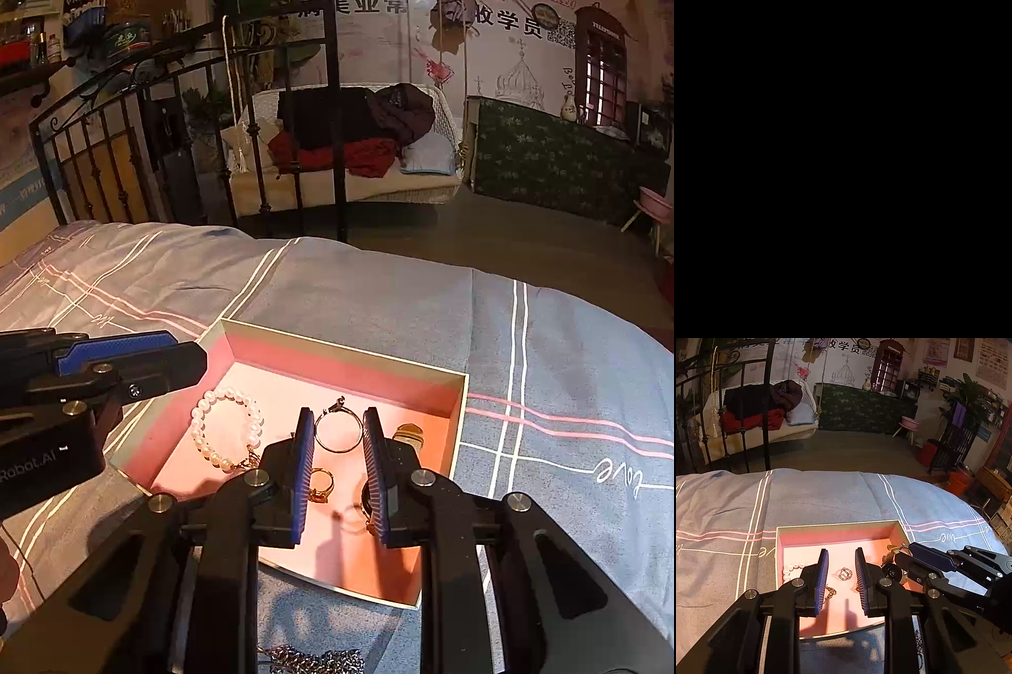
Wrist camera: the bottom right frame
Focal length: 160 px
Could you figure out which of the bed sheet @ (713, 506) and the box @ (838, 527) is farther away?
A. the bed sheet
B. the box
A
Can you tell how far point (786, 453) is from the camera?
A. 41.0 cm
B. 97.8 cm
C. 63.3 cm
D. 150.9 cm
D
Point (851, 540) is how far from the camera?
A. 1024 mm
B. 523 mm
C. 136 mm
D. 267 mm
D
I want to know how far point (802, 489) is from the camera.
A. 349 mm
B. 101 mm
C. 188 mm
A
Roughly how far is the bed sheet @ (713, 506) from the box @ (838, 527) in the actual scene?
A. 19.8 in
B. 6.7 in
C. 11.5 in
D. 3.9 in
C
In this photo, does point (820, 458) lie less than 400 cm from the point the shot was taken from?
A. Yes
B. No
A
